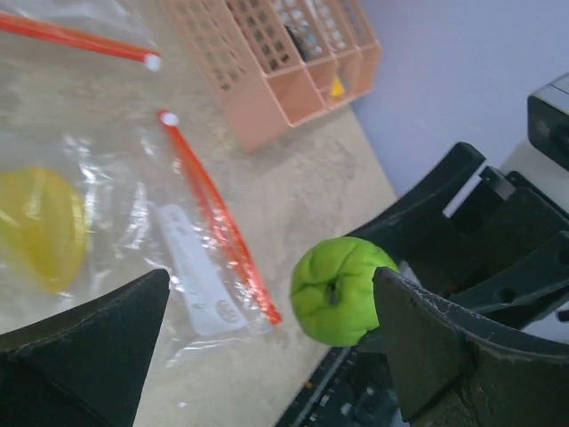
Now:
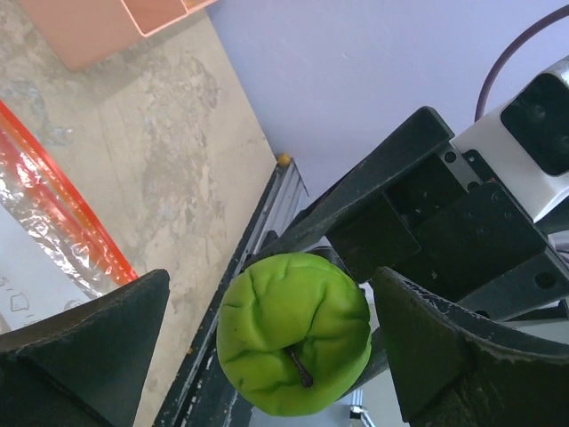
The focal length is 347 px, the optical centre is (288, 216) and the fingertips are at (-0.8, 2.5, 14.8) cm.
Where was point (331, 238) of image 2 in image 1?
[409, 261]
